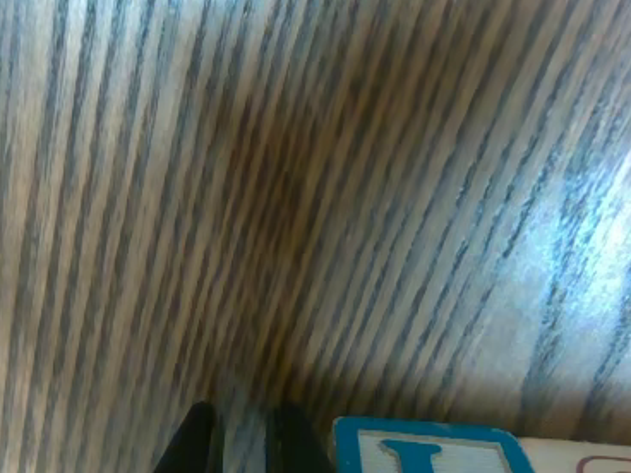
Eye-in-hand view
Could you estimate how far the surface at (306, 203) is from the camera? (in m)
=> 0.083 m.
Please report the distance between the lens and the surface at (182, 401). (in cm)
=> 9.5 cm.
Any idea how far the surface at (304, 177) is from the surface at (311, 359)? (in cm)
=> 3.1 cm.
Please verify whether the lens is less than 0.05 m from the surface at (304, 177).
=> Nope.
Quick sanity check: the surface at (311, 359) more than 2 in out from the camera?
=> Yep.
